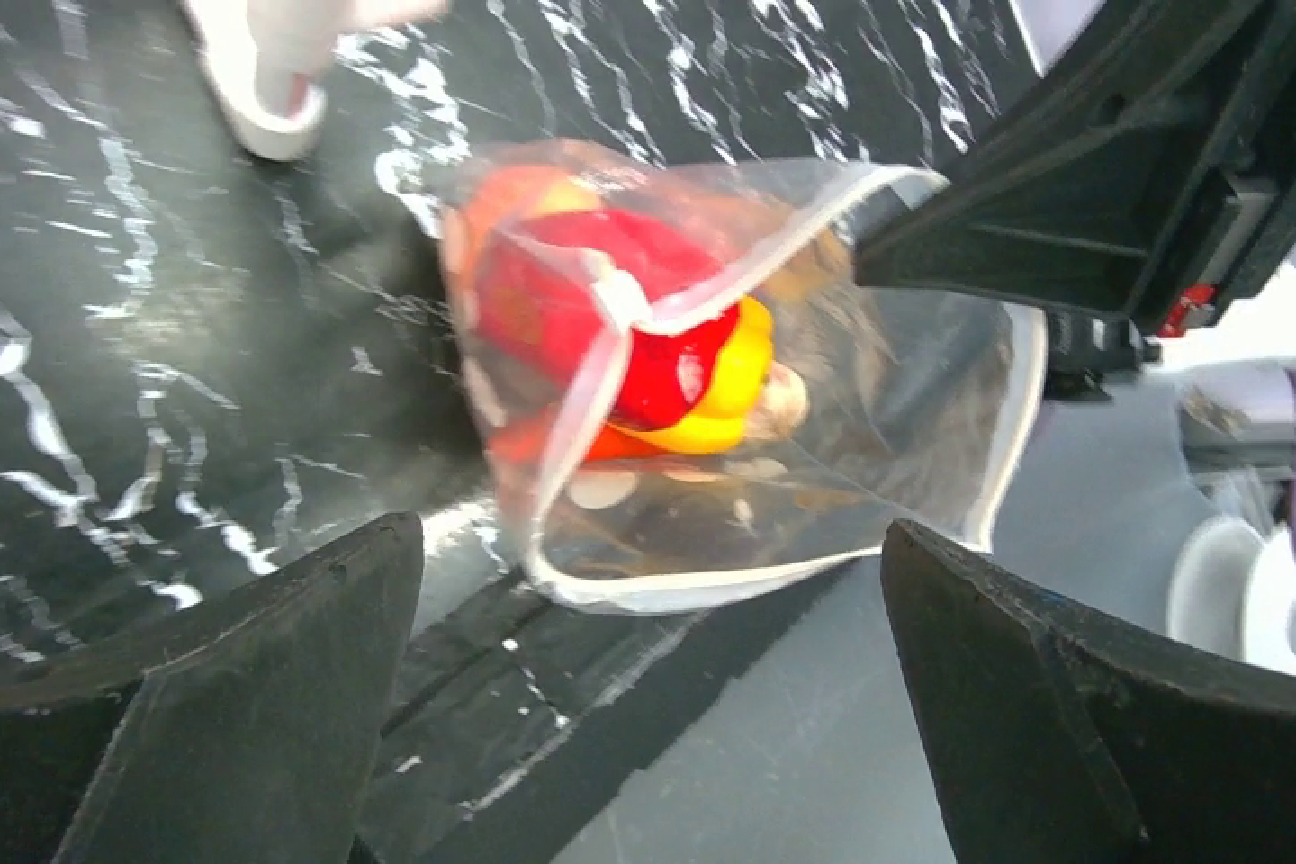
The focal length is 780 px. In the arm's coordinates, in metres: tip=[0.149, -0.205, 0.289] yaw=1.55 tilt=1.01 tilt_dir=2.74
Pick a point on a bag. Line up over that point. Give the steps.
Bag: pixel (758, 488)
Spot straight below the gripper: (367, 486)
Offset right in the picture ≈ 0.125 m
Offset up in the picture ≈ 0.003 m
Picture right, in the arm's axes = (cos(yaw), sin(yaw)) = (cos(1.55), sin(1.55)) = (0.021, 1.000)
Picture up, in the arm's axes = (-sin(yaw), cos(yaw)) = (-1.000, 0.021)
Move = offset right · picture right + offset up · picture up = 0.125 · (0.021, 1.000) + 0.003 · (-1.000, 0.021) = (0.000, 0.125) m
Goal = tip + move = (0.149, -0.205) + (0.000, 0.125) = (0.149, -0.080) m
Length of the move = √(0.000² + 0.125²) = 0.125 m
Lined up before moving (within 0.02 m)? 0.125 ≥ 0.02, so no
